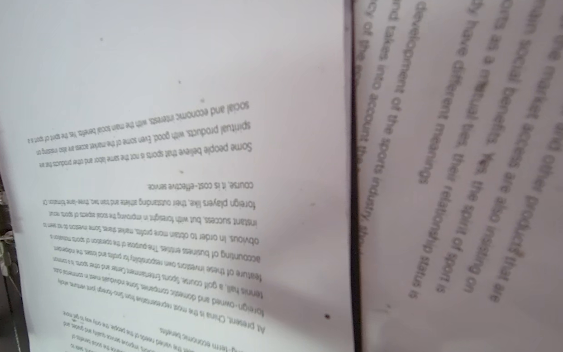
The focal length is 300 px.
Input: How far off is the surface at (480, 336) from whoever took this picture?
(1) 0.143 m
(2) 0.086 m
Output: 2
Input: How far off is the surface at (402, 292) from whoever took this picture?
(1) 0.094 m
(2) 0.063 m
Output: 1
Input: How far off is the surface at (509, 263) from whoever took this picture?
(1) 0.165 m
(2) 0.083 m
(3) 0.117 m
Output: 2
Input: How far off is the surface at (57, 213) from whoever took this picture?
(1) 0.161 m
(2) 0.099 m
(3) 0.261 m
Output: 1
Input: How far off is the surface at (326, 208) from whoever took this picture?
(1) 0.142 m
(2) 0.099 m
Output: 2
